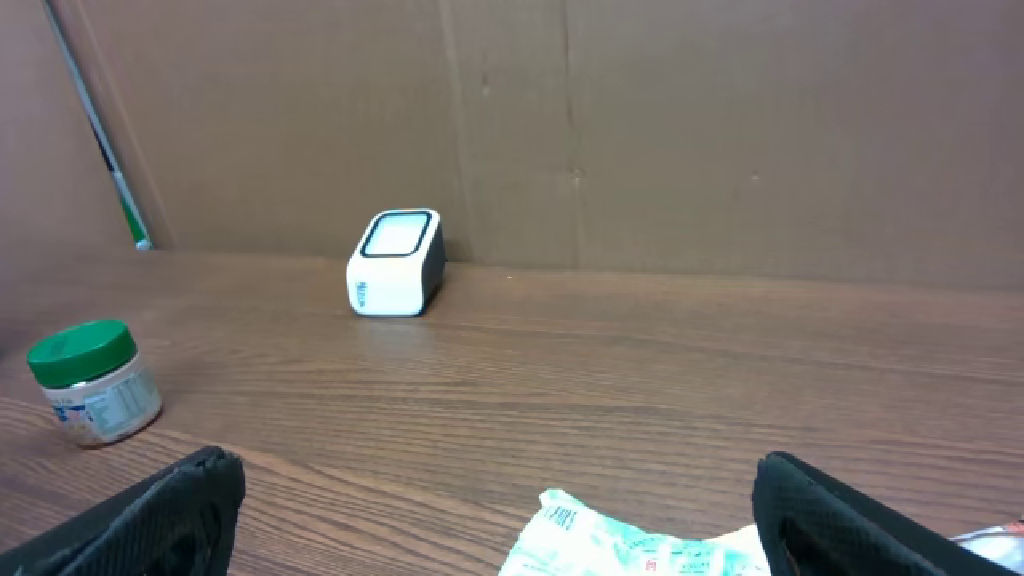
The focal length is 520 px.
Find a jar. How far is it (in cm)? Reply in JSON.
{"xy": [93, 378], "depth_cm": 39.7}
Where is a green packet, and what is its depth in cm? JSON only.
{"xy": [573, 541], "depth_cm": 27.0}
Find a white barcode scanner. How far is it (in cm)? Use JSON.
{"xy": [396, 264], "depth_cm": 56.2}
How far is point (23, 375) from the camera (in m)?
0.546
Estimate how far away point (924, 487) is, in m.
0.308
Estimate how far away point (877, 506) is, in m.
0.071
